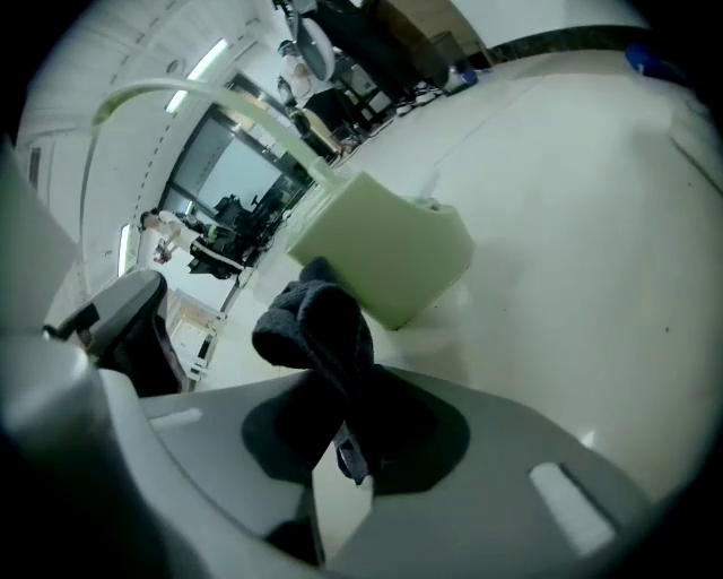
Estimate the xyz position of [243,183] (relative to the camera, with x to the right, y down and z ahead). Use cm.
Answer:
(-225.1, -188.6, 257.0)

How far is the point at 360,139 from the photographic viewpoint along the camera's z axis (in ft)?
4.62

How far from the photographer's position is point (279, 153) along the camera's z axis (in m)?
2.46

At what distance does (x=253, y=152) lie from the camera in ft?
7.58

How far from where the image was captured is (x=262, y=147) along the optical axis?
2.31 m

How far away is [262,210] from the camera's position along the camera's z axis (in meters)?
2.19

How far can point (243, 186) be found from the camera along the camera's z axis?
8.507 feet

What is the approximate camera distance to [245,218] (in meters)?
2.15

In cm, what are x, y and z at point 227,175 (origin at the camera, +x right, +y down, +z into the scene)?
(-253.4, -202.3, 238.8)

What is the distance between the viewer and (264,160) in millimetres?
2452

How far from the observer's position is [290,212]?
7.368ft
